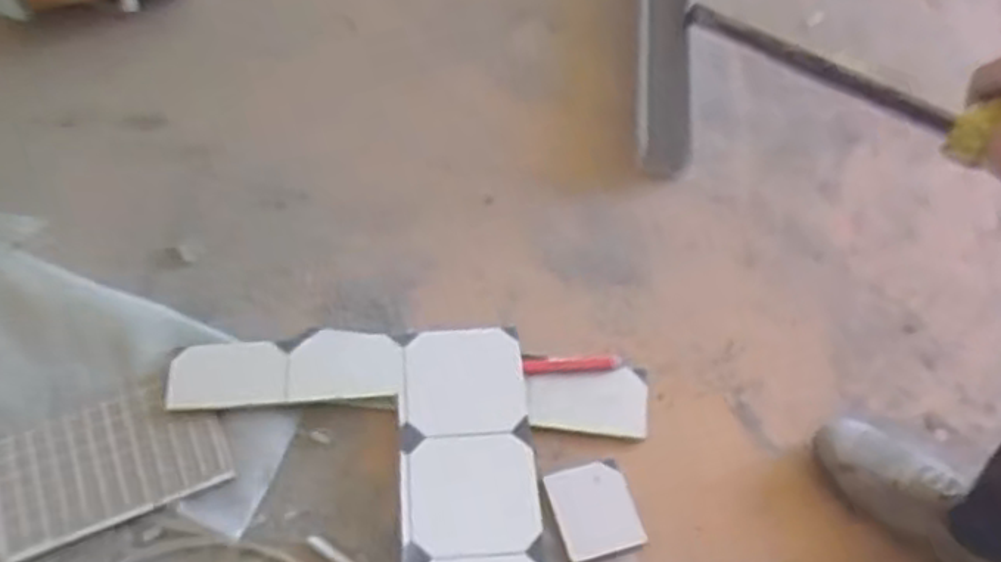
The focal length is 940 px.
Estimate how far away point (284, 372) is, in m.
1.096
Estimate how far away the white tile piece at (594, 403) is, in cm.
108.7
